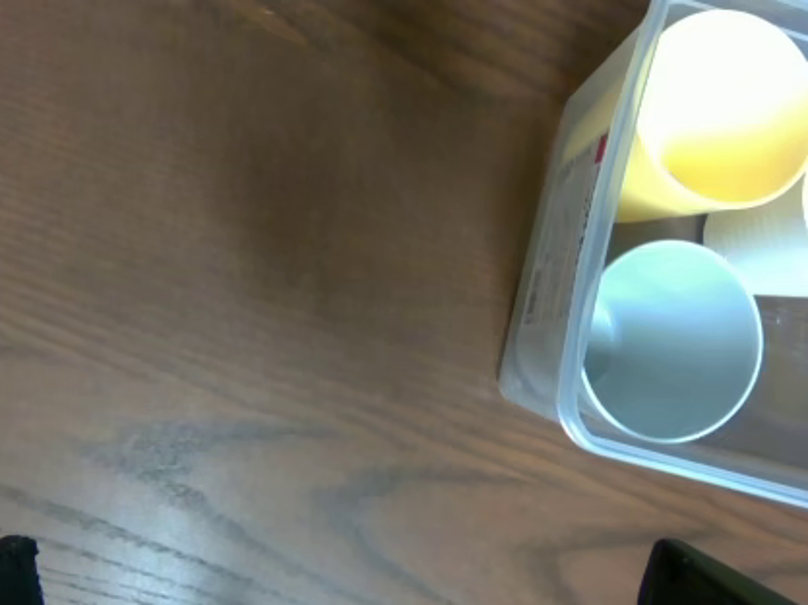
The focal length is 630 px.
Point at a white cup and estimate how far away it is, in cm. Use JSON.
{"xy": [673, 350], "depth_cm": 27.8}
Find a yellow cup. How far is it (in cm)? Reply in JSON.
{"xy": [729, 117], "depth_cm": 26.2}
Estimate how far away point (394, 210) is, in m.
0.314
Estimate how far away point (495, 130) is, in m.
0.318
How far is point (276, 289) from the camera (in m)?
0.308
